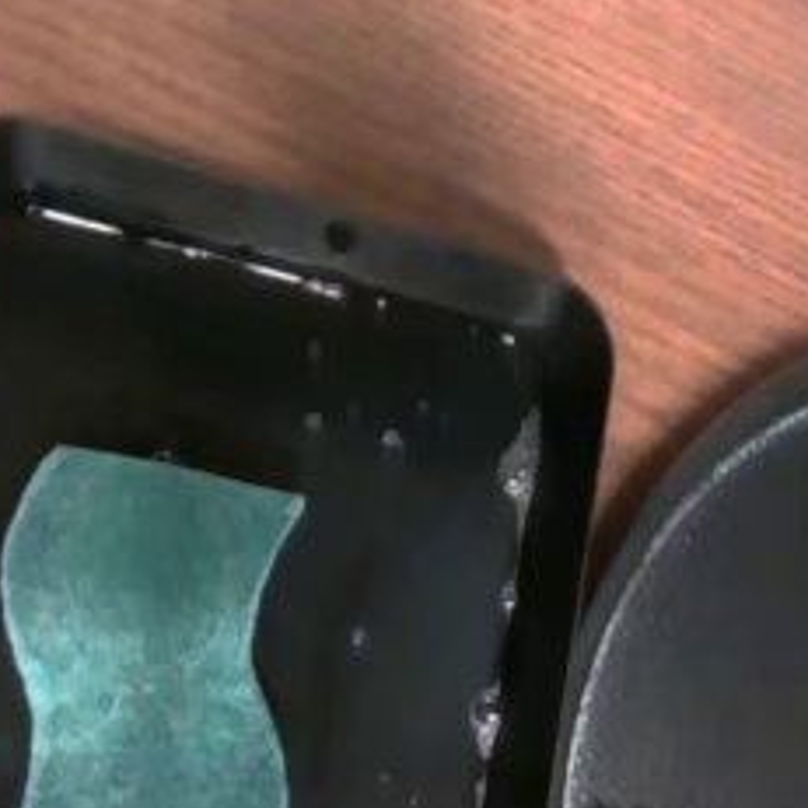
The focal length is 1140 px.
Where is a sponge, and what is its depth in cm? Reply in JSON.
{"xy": [145, 536], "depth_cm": 28.7}
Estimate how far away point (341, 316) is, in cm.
33.9
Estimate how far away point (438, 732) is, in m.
0.33
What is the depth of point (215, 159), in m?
0.34
